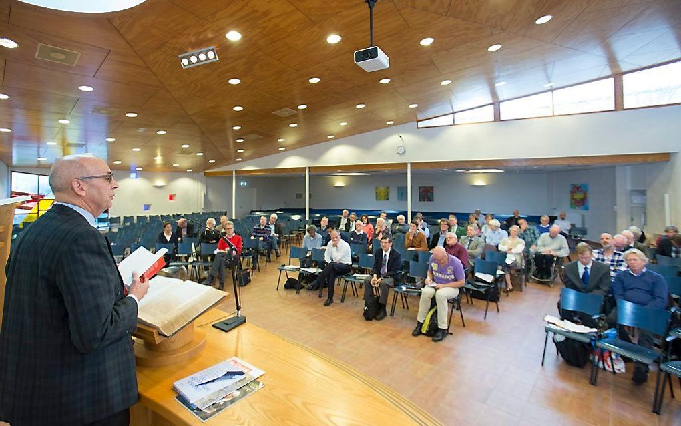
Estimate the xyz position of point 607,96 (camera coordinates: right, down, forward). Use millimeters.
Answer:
(6998, -3057, 8812)

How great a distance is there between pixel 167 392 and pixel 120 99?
5895 millimetres

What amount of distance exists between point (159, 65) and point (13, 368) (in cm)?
439

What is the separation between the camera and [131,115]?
6.55 meters

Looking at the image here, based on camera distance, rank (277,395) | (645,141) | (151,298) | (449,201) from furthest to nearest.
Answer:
1. (449,201)
2. (645,141)
3. (151,298)
4. (277,395)

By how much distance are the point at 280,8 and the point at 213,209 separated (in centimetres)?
1553

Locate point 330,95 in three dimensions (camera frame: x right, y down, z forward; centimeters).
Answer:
(-21, -244, 697)

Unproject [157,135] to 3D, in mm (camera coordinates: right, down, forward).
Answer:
(-4646, -1972, 8516)

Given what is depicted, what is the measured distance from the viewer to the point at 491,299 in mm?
5719

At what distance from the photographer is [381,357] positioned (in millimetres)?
3797

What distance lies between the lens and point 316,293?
20.7 feet

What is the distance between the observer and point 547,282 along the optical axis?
702cm

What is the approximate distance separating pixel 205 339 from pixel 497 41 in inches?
228

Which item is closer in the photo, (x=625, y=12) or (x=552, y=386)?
(x=552, y=386)

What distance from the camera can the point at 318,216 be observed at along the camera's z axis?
14539 millimetres

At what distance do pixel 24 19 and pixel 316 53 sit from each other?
3.11 meters

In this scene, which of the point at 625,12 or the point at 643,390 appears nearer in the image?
the point at 643,390

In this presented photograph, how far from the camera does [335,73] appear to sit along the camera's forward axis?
5707 millimetres

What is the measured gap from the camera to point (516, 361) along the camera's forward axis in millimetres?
3715

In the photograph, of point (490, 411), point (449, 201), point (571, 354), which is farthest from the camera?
point (449, 201)

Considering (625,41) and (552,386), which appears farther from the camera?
(625,41)

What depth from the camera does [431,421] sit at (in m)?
1.36

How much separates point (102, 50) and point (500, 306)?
6610 millimetres
